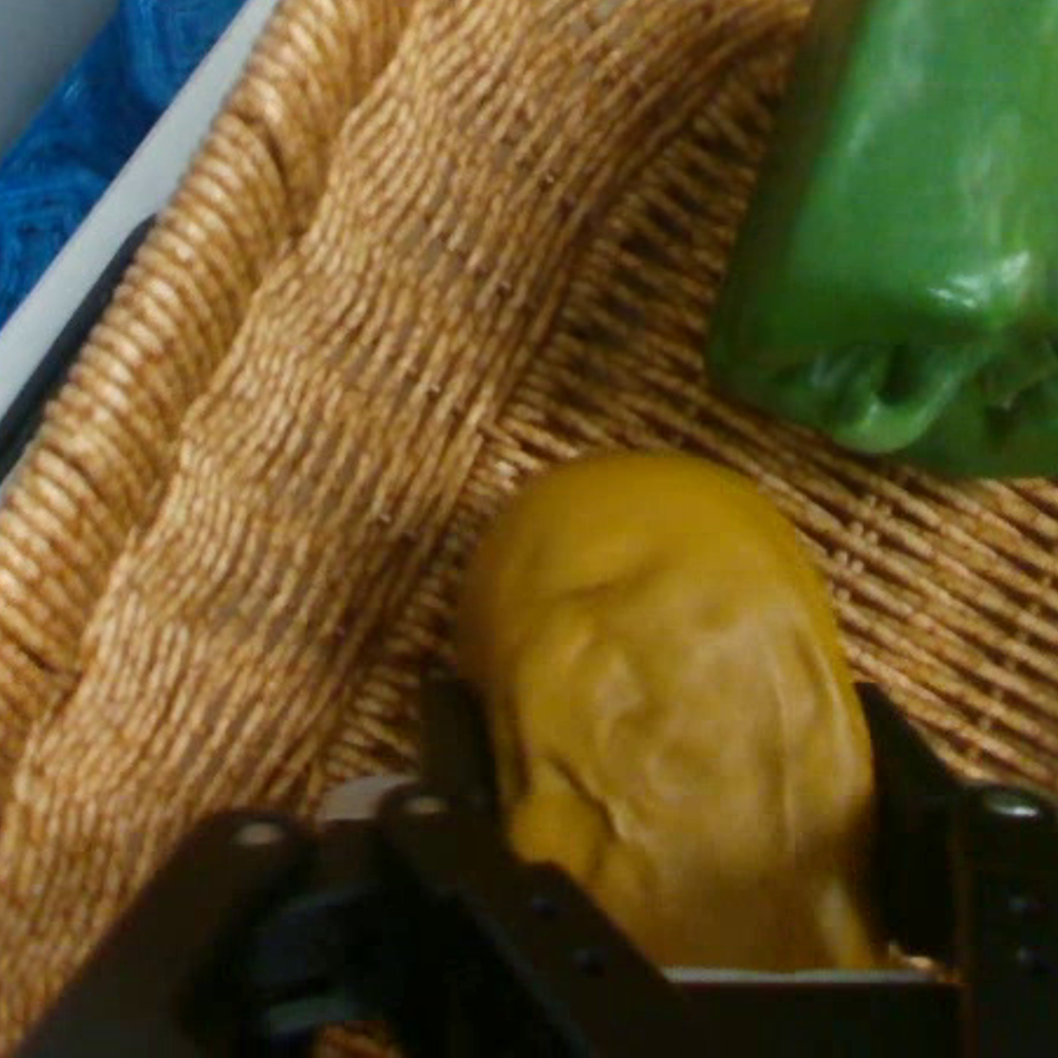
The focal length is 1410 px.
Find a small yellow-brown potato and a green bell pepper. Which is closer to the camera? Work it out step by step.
Small yellow-brown potato: pixel (672, 695), depth: about 15.6 cm
Green bell pepper: pixel (984, 188), depth: about 18.1 cm
Compare the depths: 15.6 < 18.1
Answer: small yellow-brown potato
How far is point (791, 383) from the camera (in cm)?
21.0
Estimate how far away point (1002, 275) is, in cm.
18.0
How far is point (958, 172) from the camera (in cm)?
18.2
